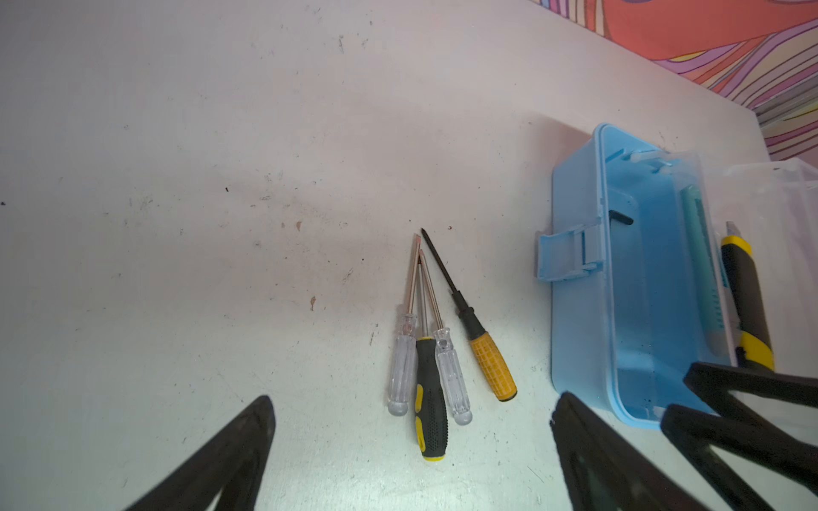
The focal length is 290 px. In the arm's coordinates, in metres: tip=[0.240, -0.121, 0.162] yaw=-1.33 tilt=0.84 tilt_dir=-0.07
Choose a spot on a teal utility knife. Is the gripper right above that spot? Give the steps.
Teal utility knife: pixel (703, 265)
Spot straight below the gripper: (346, 380)
Gap right in the image ≈ 0.308 m
Gap up in the image ≈ 0.090 m
Image right, in the arm's axes = (cos(yaw), sin(yaw)) = (cos(-1.33), sin(-1.33)) = (0.238, -0.971)
Image up, in the arm's axes = (-sin(yaw), cos(yaw)) = (0.971, 0.238)
Move = gap right * image right + gap up * image up = 0.308 * (0.238, -0.971) + 0.090 * (0.971, 0.238) = (0.161, -0.278) m
New position = tip + move = (0.240, -0.121) + (0.161, -0.278) = (0.401, -0.399) m
Length of the move = sqrt(0.161^2 + (-0.278)^2) = 0.321 m
Lined up (within 0.02 m)? 0.321 >= 0.02, so no
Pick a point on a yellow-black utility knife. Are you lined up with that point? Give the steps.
Yellow-black utility knife: pixel (748, 300)
Spot straight below the gripper: (346, 380)
Gap right in the image ≈ 0.348 m
Gap up in the image ≈ 0.060 m
Image right, in the arm's axes = (cos(yaw), sin(yaw)) = (cos(-1.33), sin(-1.33)) = (0.238, -0.971)
Image up, in the arm's axes = (-sin(yaw), cos(yaw)) = (0.971, 0.238)
Move = gap right * image right + gap up * image up = 0.348 * (0.238, -0.971) + 0.060 * (0.971, 0.238) = (0.141, -0.324) m
New position = tip + move = (0.240, -0.121) + (0.141, -0.324) = (0.381, -0.445) m
Length of the move = sqrt(0.141^2 + (-0.324)^2) = 0.353 m
Lined up (within 0.02 m)? 0.353 >= 0.02, so no
